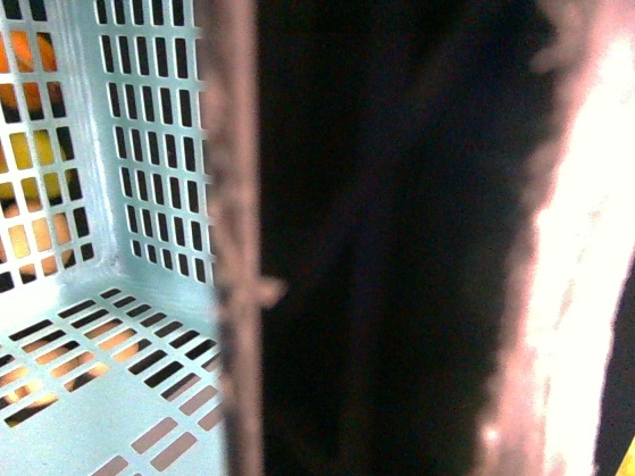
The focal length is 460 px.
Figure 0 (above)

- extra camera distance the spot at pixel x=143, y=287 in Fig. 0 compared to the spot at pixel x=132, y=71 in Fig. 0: 5.3 centimeters
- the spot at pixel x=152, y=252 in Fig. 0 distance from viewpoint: 31.7 centimeters
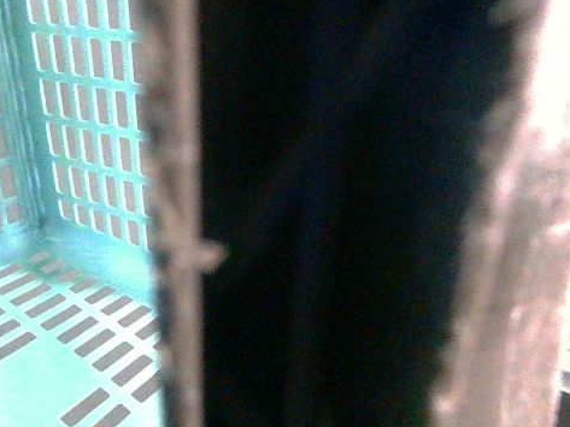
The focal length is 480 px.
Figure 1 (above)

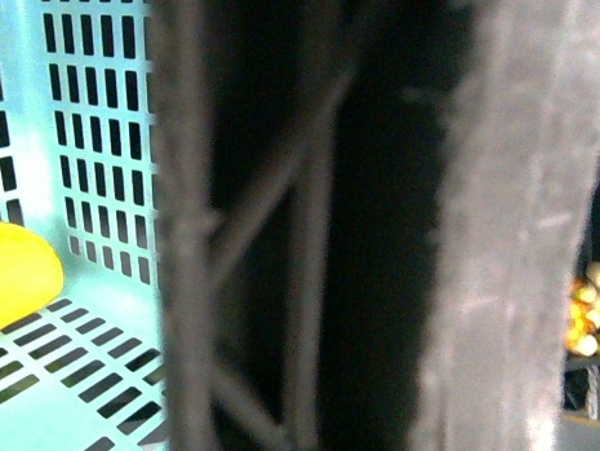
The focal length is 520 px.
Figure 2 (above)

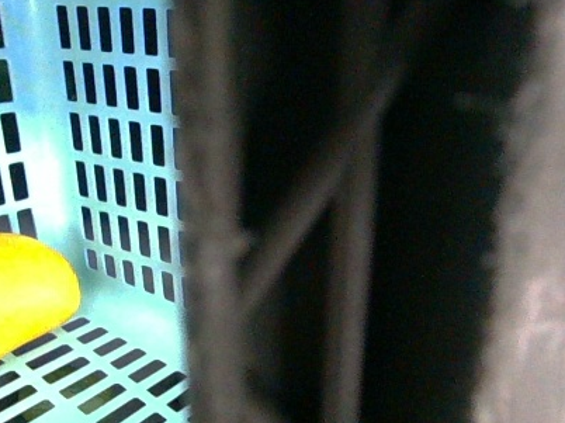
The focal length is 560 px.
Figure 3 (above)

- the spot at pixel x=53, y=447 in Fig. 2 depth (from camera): 22.8 centimeters
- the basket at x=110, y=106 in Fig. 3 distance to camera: 29.7 centimeters
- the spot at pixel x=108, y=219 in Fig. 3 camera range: 32.9 centimeters
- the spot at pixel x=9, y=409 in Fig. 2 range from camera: 24.4 centimeters
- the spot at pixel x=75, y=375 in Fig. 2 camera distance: 26.6 centimeters
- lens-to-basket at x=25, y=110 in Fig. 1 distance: 29.3 centimeters
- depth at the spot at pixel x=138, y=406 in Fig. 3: 27.3 centimeters
